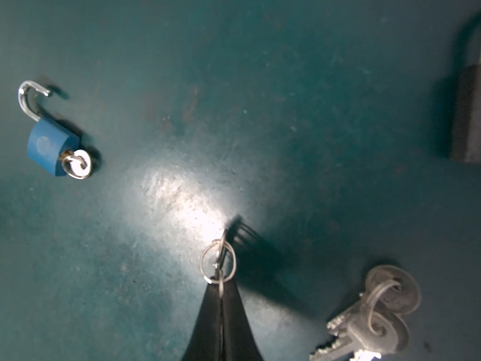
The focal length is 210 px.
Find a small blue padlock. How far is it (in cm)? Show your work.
Pixel: (52, 145)
Edges: (18, 89), (72, 177)
Apparent span = √((72 − 18)² + (177 − 89)²) = 103 px
Actual span ≈ 6.2 cm
Distance from the camera = focal length × actual span ÷ apparent span = 210 × 6.2 ÷ 103 = 12.6 cm
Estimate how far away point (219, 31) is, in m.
0.096
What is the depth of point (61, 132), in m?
0.121
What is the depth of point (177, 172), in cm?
10.9
